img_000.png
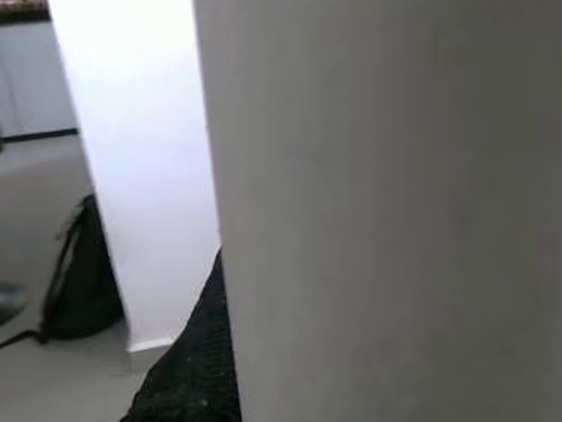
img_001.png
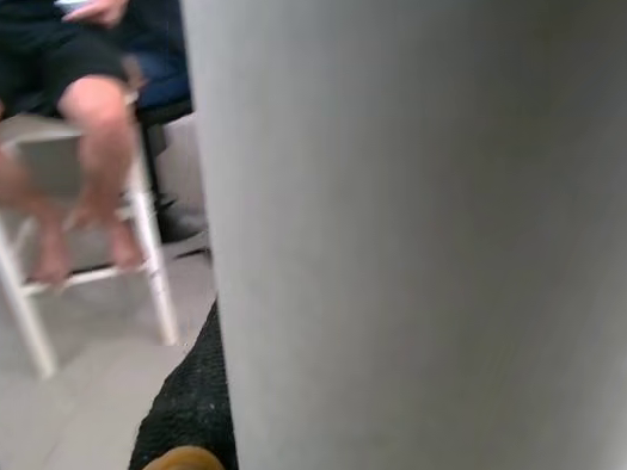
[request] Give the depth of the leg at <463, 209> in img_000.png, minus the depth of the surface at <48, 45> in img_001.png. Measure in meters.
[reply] -0.872 metres
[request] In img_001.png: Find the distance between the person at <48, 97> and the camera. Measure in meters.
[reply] 0.925 metres
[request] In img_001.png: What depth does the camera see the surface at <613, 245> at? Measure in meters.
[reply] 0.043 metres
